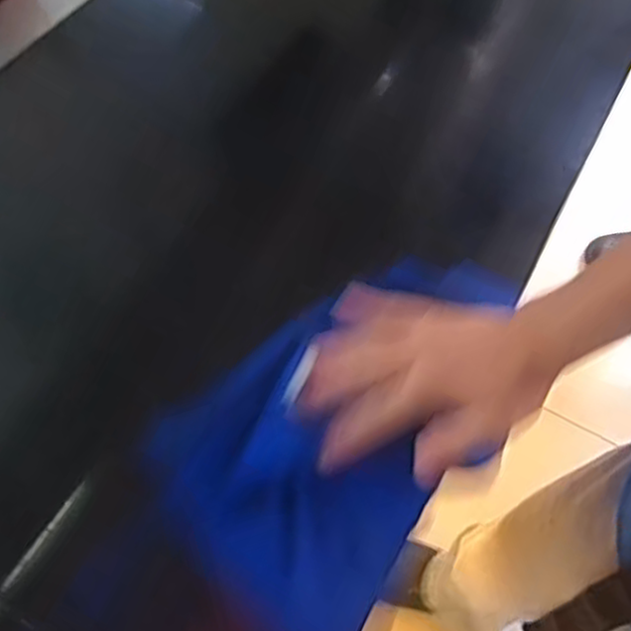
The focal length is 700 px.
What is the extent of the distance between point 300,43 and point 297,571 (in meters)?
0.893

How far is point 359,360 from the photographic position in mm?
464

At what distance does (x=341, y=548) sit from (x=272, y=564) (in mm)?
41

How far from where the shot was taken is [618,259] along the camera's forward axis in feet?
1.396

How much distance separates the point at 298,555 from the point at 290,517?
0.022 m

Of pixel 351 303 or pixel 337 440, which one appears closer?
pixel 337 440

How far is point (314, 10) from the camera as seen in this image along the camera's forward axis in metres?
1.039

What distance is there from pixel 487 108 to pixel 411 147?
0.134 m

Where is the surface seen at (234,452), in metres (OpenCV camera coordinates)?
(-0.052, 0.085, 0.438)

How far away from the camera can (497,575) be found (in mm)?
768

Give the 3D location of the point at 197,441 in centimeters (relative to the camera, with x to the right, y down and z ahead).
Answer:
(-7.5, 7.9, 44.0)

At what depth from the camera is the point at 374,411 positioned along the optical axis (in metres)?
0.448

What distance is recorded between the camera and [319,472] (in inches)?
17.12

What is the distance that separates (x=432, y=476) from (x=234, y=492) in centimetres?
11.8

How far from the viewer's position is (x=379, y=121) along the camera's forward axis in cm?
116.8

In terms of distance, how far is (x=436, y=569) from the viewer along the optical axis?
3.984ft

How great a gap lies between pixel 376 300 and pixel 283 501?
0.519 feet

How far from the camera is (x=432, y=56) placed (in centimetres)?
107.3

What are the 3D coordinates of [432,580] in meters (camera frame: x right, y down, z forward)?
(0.187, 0.437, 1.210)
